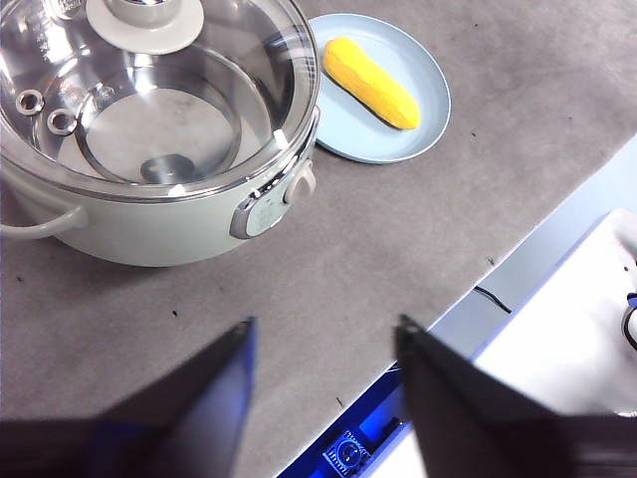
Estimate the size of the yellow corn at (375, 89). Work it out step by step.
Real span ≈ 13.2 cm
Edge pixels: (326, 43), (414, 127)
Apparent span = √((414 − 326)² + (127 − 43)²) = 122 px
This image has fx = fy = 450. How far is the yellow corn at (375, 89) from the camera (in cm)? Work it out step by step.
Depth = focal length × real span ÷ apparent span = 450 × 13.2 ÷ 122 = 48.7 cm
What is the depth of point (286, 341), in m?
0.395
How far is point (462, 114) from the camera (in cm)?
54.5
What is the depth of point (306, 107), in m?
0.337
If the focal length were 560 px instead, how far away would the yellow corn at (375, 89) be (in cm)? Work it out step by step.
Depth = focal length × real span ÷ apparent span = 560 × 13.2 ÷ 122 = 60.6 cm
